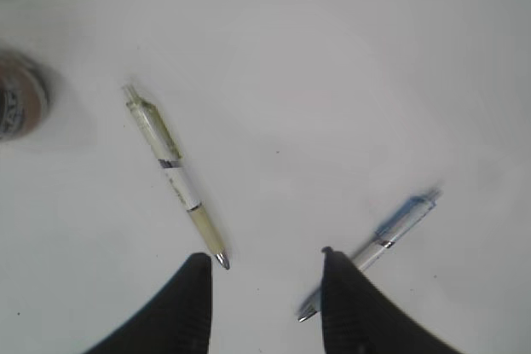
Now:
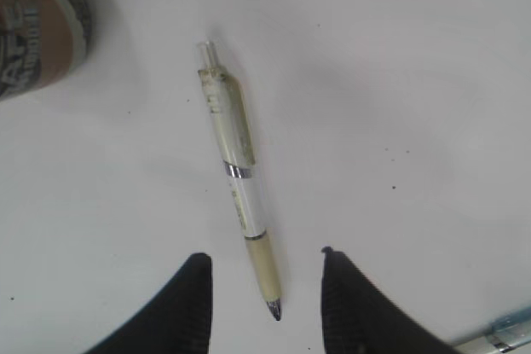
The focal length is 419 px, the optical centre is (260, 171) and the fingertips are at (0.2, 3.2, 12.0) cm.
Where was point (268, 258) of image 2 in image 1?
[207, 223]
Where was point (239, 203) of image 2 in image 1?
[177, 186]
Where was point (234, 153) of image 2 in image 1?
[164, 152]
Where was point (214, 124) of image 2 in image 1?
[145, 136]
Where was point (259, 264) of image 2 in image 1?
[202, 228]
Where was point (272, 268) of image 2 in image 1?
[212, 228]
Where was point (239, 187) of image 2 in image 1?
[174, 175]
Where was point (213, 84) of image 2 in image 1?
[138, 109]
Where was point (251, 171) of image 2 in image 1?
[179, 162]
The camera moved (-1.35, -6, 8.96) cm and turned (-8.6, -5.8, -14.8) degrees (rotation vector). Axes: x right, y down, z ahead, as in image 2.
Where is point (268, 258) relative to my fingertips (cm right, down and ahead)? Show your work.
In image 1: (207, 223)
Lens distortion: small
Corrected for the turn = (207, 223) rotated by (8.6, 5.8, 14.8) degrees = (246, 151)
Disparity in y = 151 − 258 = -107 px
Pixels from centre = 151 − 171 = -20 px
Depth = (focal length × move down − pixels from centre × move ahead) / disparity = (419 × (-6) − (-20) × 8.96) / (-107) = (-2514 − (-179.2)) / (-107) = -2334.8 / (-107) = 21.8 cm
Right of the camera = (x − centre x) × depth / focal length = (268 − 260) × 21.8 / 419 = 0.4 cm
Down from the camera = (y − centre y) × depth / focal length = (258 − 171) × 21.8 / 419 = 4.5 cm
Offset = (right, down, depth) − fingertips = (0.4, 4.5, 21.8) − (0.2, 3.2, 12.0) = (0.2, 1.3, 9.8) cm
Is that point where the fingertips would close? no
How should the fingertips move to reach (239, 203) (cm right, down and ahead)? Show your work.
In image 1: (177, 186)
Lens distortion: small
Corrected for the turn = (177, 186) rotated by (8.6, 5.8, 14.8) degrees = (226, 108)
Disparity in y = 108 − 203 = -95 px
Pixels from centre = 108 − 171 = -63 px
Depth = (focal length × move down − pixels from centre × move ahead) / disparity = (419 × (-6) − (-63) × 8.96) / (-95) = (-2514 − (-564.48)) / (-95) = -1949.52 / (-95) = 20.5 cm
Right of the camera = (x − centre x) × depth / focal length = (239 − 260) × 20.5 / 419 = -1.0 cm
Down from the camera = (y − centre y) × depth / focal length = (203 − 171) × 20.5 / 419 = 1.6 cm
Offset = (right, down, depth) − fingertips = (-1.0, 1.6, 20.5) − (0.2, 3.2, 12.0) = (-1.2, -1.6, 8.5) cm
Is that point where the fingertips would close? no
